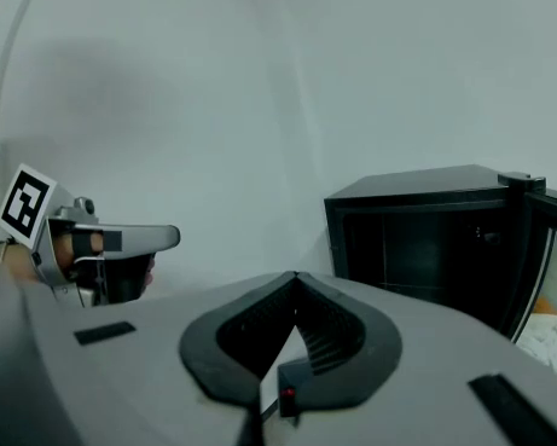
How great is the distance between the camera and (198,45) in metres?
0.452

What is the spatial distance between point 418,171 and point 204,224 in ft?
2.375

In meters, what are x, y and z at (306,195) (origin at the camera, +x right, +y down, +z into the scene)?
(0.119, -0.118, 0.769)

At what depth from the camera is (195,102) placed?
1.625ft

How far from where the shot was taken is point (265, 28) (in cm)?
60.0

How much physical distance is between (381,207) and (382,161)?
36.2 cm

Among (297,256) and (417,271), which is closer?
(417,271)

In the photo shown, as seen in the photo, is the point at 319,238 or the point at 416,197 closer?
the point at 416,197

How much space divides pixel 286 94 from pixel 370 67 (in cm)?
36.6

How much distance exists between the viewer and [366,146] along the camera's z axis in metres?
0.581

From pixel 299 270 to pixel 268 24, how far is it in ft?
4.056

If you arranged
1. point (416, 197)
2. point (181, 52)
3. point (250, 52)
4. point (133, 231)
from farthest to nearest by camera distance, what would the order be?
point (250, 52)
point (181, 52)
point (416, 197)
point (133, 231)

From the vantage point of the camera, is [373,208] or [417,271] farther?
[417,271]

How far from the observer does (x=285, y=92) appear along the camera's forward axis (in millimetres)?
664

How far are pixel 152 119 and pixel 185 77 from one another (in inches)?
7.47

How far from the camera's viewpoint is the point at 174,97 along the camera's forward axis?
447 millimetres

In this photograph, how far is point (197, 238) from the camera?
1.815ft

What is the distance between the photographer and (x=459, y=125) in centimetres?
35.0

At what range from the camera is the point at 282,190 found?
2.578ft

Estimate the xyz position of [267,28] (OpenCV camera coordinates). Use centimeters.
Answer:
(-8.5, -94.5, 59.3)

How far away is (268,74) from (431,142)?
758 millimetres

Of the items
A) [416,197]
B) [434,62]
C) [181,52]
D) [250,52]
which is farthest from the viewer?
[250,52]

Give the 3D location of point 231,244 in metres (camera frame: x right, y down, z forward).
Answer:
(-0.163, 0.077, 0.638)
